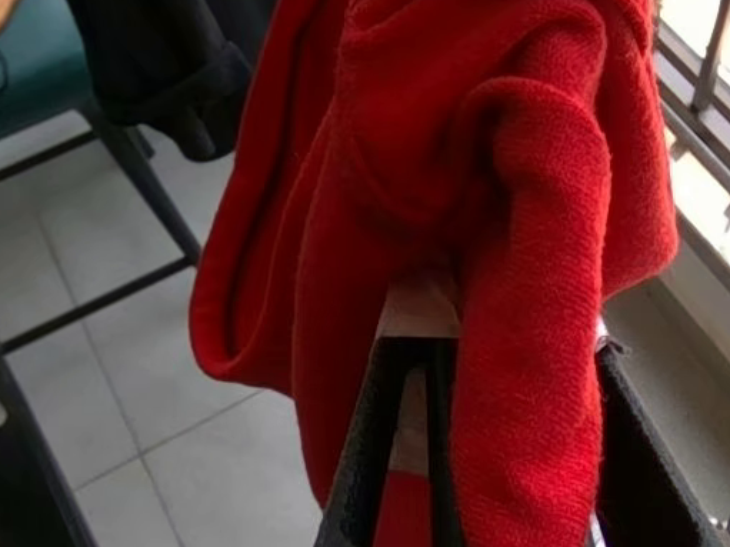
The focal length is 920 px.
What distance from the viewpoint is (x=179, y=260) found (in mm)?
1539

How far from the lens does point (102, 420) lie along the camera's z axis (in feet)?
5.069

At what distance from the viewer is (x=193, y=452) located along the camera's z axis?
147.7 centimetres

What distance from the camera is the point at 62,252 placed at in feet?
5.552

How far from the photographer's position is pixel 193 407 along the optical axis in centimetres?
152.6

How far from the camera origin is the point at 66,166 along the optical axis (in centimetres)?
180.4

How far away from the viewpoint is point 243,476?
143.8 cm

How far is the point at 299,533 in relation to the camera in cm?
136.4
